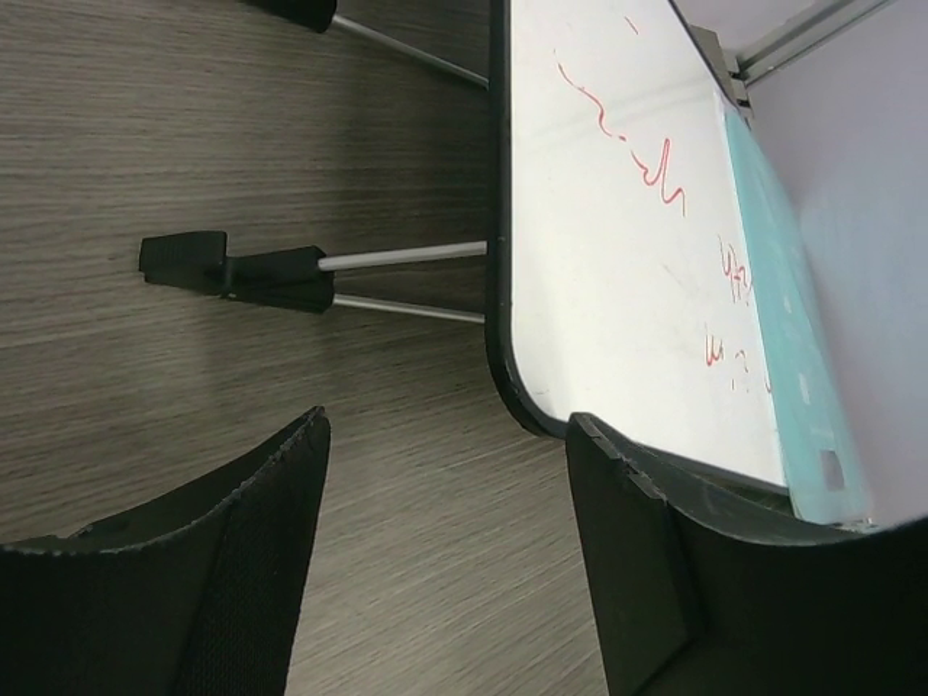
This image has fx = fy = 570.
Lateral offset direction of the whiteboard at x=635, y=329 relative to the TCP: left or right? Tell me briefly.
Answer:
Right, judging by the image.
